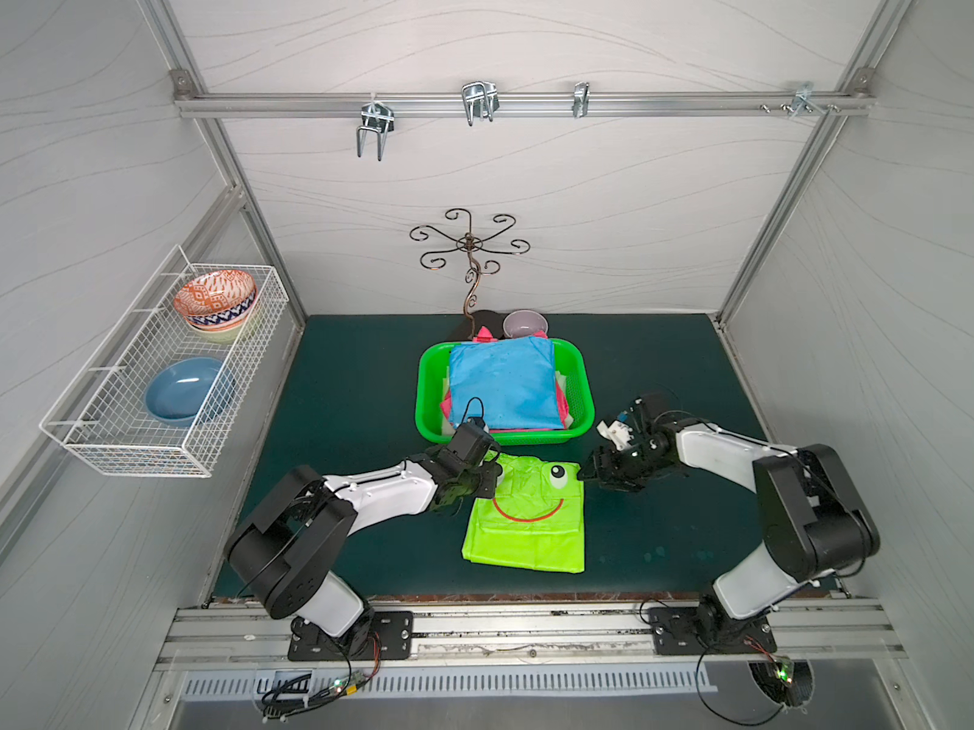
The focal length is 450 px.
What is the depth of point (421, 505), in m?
0.632
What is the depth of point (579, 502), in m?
0.879
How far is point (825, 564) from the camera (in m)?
0.462
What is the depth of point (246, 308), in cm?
70.3
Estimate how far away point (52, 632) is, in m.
0.560
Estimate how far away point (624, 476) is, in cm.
82.7
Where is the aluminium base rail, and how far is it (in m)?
(443, 630), 0.767 m
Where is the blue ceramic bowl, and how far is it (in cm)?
(175, 393), 66.8 cm
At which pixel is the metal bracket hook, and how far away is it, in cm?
(802, 100), 77.8 cm
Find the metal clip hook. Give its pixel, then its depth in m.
(480, 99), 0.774 m
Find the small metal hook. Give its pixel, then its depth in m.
(581, 104), 0.793 m
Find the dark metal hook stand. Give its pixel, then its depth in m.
(470, 244), 0.933 m
